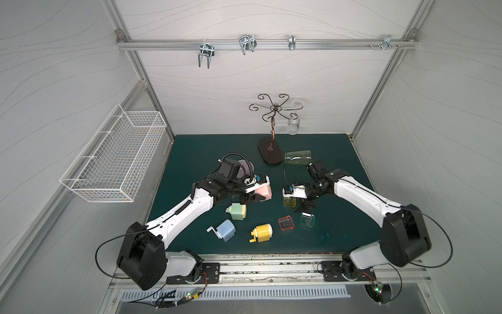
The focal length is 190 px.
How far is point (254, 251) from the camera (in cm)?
80.7
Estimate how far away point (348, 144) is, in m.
1.217
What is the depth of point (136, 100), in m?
0.850
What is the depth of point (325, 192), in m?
0.708
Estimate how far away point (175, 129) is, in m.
1.233
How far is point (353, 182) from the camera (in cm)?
58.9
